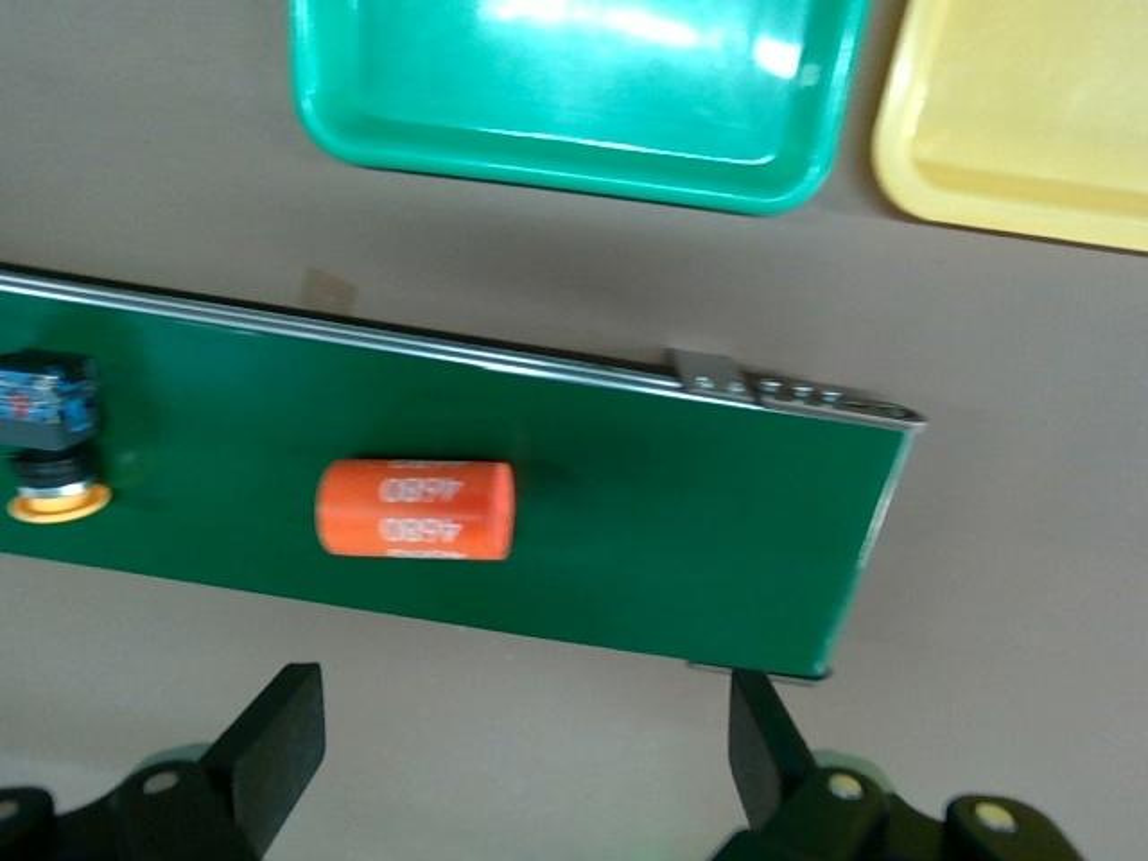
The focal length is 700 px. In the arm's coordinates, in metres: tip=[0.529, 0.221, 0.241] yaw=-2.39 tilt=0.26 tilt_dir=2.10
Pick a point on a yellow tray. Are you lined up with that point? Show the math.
Yellow tray: at (1014, 106)
Spot straight below the gripper: (573, 424)
Error right in the picture ≈ 0.208 m
Error up in the picture ≈ 0.140 m
Picture right, in the arm's axes = (cos(yaw), sin(yaw)) = (cos(-2.39), sin(-2.39)) = (-0.731, -0.683)
Picture up, in the arm's axes = (-sin(yaw), cos(yaw)) = (0.683, -0.731)
Move = error right * picture right + error up * picture up = 0.208 * (-0.731, -0.683) + 0.140 * (0.683, -0.731) = (-0.056, -0.244) m
Goal = tip + move = (0.529, 0.221) + (-0.056, -0.244) = (0.473, -0.023) m
Length of the move = sqrt((-0.056)^2 + (-0.244)^2) = 0.250 m
Lined up (within 0.02 m)? 0.250 >= 0.02, so no
